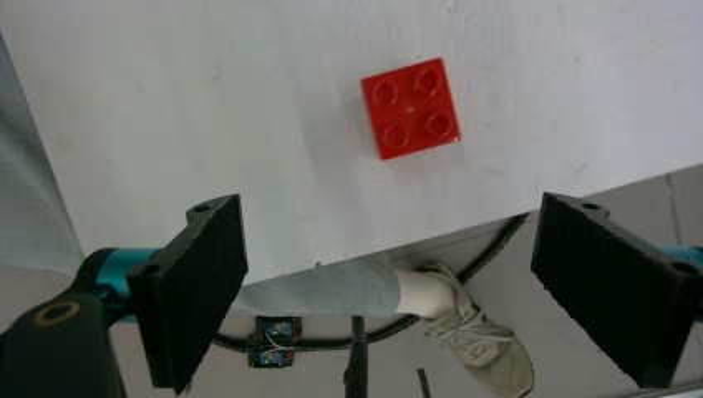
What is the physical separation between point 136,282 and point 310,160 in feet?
0.401

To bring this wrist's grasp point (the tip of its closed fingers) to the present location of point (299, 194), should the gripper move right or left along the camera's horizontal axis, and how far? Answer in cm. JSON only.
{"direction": "left", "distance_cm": 3.5}

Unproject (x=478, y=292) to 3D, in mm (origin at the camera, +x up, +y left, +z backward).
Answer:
(-185, -250, -706)

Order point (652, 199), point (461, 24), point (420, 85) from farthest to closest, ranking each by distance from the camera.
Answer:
1. point (652, 199)
2. point (461, 24)
3. point (420, 85)

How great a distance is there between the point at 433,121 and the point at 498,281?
65.6 centimetres

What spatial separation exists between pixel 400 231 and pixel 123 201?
0.465 feet

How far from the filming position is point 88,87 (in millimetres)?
177

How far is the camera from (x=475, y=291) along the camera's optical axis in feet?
2.329

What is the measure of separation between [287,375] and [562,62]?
803 millimetres

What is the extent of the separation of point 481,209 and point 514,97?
0.056 metres

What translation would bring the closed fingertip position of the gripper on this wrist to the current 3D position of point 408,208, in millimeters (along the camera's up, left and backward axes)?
(2, -20, -67)

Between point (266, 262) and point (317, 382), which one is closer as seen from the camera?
point (266, 262)

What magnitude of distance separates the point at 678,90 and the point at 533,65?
0.071 metres

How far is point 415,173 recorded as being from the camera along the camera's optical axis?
177 millimetres

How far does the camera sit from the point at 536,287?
2.327 feet

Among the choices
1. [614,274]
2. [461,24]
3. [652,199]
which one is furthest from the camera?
[652,199]

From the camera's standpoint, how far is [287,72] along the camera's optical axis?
17.3 cm

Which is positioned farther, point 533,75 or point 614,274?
point 533,75

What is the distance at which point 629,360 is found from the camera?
0.230 ft

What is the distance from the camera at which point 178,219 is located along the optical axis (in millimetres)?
183

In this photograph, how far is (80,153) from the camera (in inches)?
7.13

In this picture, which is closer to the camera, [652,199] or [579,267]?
[579,267]

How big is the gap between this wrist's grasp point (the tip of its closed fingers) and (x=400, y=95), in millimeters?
51

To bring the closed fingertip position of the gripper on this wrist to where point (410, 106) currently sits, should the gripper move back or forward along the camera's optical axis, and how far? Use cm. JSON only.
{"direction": "forward", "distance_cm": 2.2}

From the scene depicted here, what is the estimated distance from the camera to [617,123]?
173 mm

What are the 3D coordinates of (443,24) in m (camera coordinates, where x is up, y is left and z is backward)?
(0.082, -0.044, -0.170)

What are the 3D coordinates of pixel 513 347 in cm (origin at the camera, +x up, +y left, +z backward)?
(-24.1, -26.2, -57.9)
